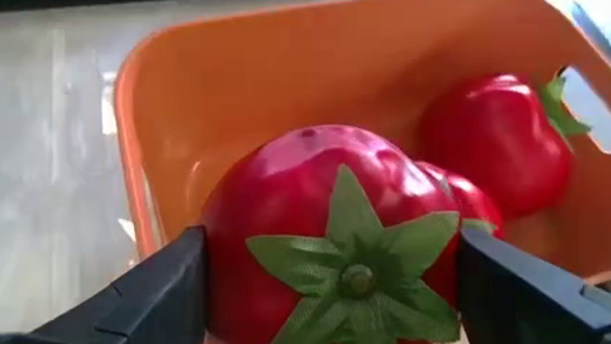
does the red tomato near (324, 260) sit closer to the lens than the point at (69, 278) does yep
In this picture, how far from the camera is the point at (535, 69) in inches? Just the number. 9.0
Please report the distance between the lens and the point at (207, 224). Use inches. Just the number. 3.9
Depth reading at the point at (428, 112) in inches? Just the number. 9.4
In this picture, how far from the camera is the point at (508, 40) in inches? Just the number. 9.1
